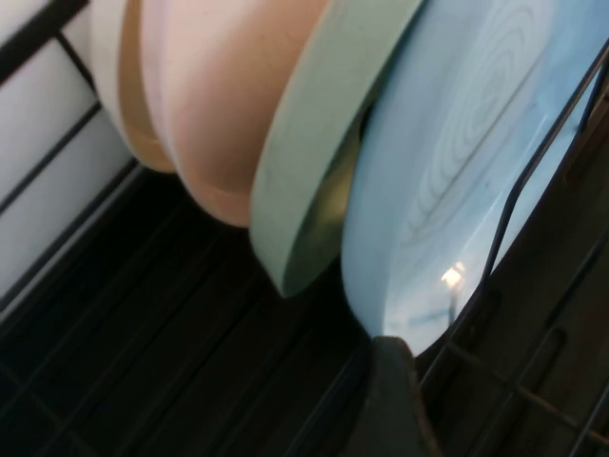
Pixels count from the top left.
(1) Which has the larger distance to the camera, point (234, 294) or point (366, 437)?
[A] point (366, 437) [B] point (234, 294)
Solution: [B]
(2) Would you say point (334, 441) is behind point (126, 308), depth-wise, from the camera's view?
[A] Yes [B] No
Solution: [B]
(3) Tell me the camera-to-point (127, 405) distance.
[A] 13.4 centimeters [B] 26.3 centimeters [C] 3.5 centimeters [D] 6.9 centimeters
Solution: [B]
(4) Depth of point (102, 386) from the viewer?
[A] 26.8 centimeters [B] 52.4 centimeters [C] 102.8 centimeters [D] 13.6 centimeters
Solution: [A]
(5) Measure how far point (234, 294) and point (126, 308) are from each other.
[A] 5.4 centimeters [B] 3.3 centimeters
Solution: [A]
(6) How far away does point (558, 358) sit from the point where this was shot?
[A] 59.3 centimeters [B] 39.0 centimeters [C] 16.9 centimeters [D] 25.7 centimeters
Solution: [D]
